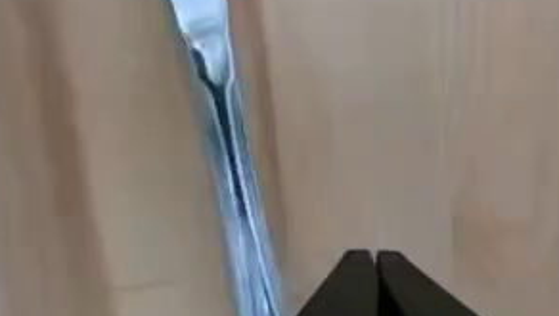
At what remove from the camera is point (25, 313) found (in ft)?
0.51

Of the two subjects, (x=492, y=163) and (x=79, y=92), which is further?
(x=492, y=163)

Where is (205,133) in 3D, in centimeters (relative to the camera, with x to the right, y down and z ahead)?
(-1.8, -0.6, 15.3)

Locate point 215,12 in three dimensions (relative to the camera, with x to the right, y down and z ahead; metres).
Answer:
(-0.015, -0.034, 0.147)

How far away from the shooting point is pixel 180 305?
0.16 meters

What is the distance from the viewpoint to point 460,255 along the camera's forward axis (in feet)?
0.56

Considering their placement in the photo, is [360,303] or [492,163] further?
[492,163]

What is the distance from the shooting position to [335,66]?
0.15 metres

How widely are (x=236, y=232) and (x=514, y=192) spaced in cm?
7.8

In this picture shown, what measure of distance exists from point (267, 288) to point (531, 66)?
0.09 m

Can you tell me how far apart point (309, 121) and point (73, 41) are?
0.192ft

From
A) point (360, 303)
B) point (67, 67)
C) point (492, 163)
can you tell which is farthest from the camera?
point (492, 163)

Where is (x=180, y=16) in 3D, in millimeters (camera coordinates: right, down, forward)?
(-23, -33, 146)

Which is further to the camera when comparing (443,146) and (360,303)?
(443,146)

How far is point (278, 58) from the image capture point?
0.497 feet

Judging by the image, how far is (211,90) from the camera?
151 mm

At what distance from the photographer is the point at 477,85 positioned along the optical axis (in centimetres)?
16.1

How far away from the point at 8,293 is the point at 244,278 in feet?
0.19

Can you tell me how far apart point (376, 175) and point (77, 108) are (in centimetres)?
7.6

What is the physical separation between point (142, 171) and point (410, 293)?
0.285ft

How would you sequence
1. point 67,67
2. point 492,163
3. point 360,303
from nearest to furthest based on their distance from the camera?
1. point 360,303
2. point 67,67
3. point 492,163

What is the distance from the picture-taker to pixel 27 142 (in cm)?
14.7

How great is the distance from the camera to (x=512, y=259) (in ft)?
0.57
